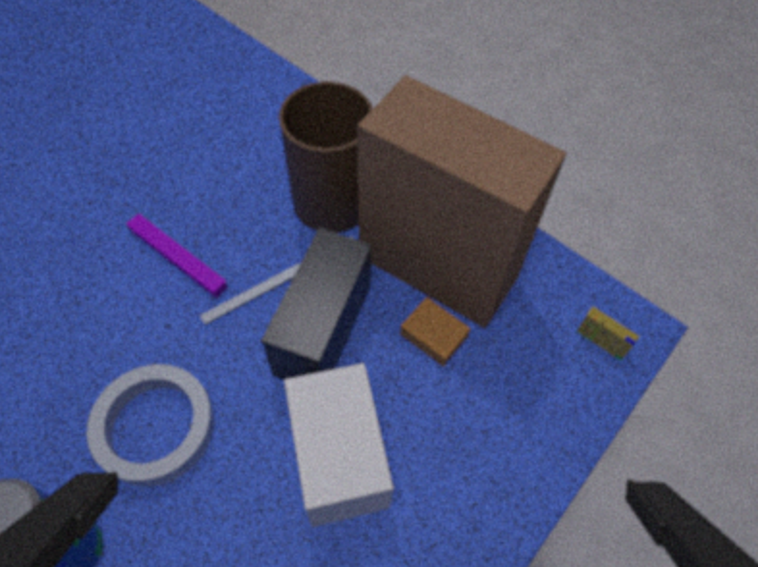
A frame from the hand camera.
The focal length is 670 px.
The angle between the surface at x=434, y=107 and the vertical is 90 degrees.
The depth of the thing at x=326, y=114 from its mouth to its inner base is 13 centimeters.
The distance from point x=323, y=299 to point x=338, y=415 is 10 centimeters.
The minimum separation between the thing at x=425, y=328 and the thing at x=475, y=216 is 1 centimeter.
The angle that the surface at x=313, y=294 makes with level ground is 0 degrees.
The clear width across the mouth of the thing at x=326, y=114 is 8 centimeters.
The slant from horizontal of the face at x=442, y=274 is 90 degrees.
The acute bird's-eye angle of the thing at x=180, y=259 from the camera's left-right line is 39 degrees.
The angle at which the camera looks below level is 60 degrees.
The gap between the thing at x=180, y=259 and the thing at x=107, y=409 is 9 centimeters.
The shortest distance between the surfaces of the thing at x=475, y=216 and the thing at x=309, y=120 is 2 centimeters.
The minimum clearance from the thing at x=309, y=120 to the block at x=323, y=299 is 5 centimeters.
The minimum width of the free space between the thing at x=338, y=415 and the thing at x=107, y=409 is 7 centimeters.
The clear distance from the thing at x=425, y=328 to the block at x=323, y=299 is 5 centimeters.
